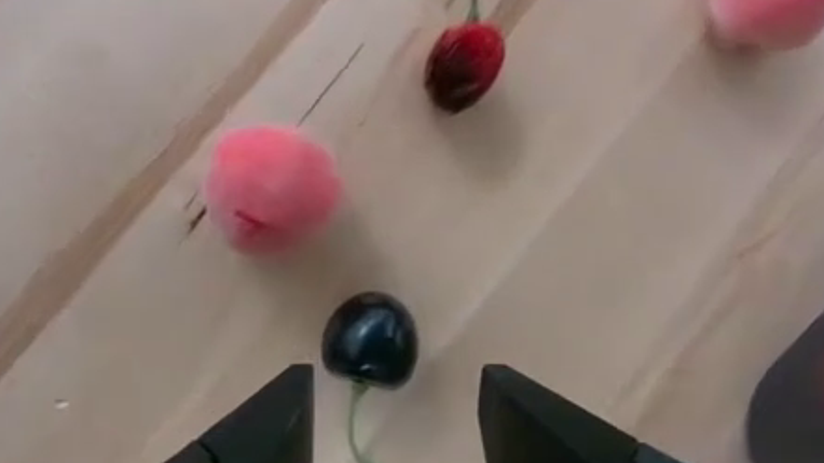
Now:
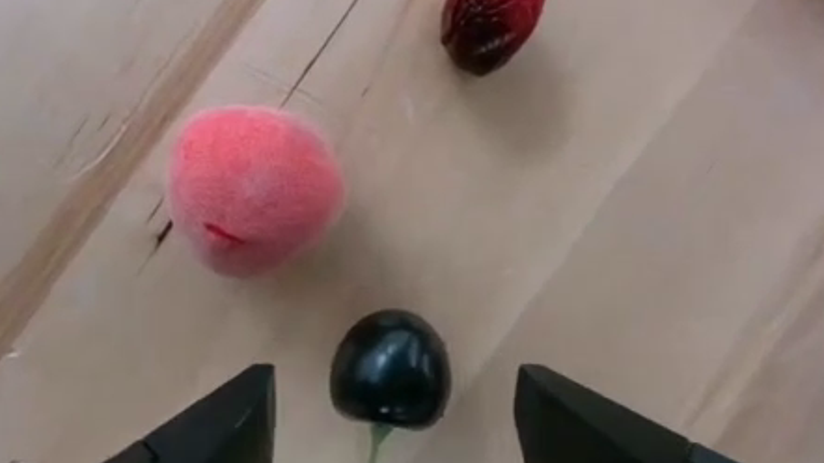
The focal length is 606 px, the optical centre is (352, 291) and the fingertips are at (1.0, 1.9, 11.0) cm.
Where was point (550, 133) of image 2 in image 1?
[508, 161]
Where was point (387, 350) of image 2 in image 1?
[369, 323]
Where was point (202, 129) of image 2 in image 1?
[236, 139]
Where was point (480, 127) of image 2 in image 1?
[452, 153]
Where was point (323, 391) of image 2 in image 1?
[315, 356]
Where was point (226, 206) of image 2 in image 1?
[252, 198]
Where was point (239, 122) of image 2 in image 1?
[265, 135]
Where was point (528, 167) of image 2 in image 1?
[489, 186]
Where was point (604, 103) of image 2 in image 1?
[551, 141]
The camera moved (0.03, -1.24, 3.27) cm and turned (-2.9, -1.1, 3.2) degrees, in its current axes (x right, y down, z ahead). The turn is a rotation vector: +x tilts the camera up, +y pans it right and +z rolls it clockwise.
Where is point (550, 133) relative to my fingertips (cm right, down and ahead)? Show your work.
In image 1: (508, 161)
Lens distortion: small
Without the rotation = (508, 161) rotated by (2.9, 1.1, -3.2) degrees = (514, 119)
Parallax in x = 514 - 550 = -36 px
Pixels from centre = 514 - 352 = 162 px
Depth = (focal length * move right - pixels from centre * move ahead) / parallax = (606 * 0.03 - 162 * 3.27) / (-36) = (18.18 - 529.74) / (-36) = -511.56 / (-36) = 14.2 cm
Right of the camera = (x - centre x) * depth / focal length = (550 - 352) * 14.2 / 606 = 4.6 cm
Down from the camera = (y - centre y) * depth / focal length = (133 - 291) * 14.2 / 606 = -3.7 cm
Offset = (right, down, depth) - fingertips = (4.6, -3.7, 14.2) - (1.0, 1.9, 11.0) = (3.6, -5.6, 3.2) cm
Is that point where the fingertips would close? no
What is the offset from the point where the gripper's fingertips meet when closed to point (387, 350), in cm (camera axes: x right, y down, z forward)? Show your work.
In image 1: (369, 323)
Lens distortion: small
Without the rotation = (369, 323) rotated by (2.9, 1.1, -3.2) degrees = (382, 291)
Parallax in y = 291 - 350 = -59 px
Pixels from centre = 291 - 291 = 0 px
Depth = (focal length * move down - pixels from centre * move ahead) / parallax = (606 * (-1.24) - 0 * 3.27) / (-59) = (-751.44 - 0) / (-59) = -751.44 / (-59) = 12.7 cm
Right of the camera = (x - centre x) * depth / focal length = (387 - 352) * 12.7 / 606 = 0.7 cm
Down from the camera = (y - centre y) * depth / focal length = (350 - 291) * 12.7 / 606 = 1.2 cm
Offset = (right, down, depth) - fingertips = (0.7, 1.2, 12.7) - (1.0, 1.9, 11.0) = (-0.3, -0.7, 1.7) cm
Is that point where the fingertips would close? no
